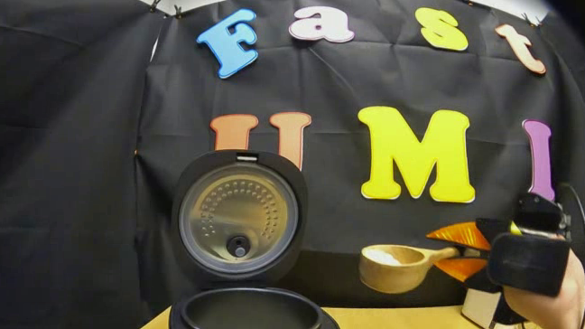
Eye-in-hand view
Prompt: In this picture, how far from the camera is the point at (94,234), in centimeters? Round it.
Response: I'd estimate 69 centimeters.

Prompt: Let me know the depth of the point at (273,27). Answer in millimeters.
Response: The camera is 938 millimeters from the point at (273,27).

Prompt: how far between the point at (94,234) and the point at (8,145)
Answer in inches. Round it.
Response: 17 inches or so.

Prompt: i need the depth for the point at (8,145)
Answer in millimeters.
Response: Around 507 millimeters.

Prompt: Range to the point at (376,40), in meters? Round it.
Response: Somewhere near 0.83 meters.

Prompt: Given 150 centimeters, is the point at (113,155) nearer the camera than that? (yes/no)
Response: yes

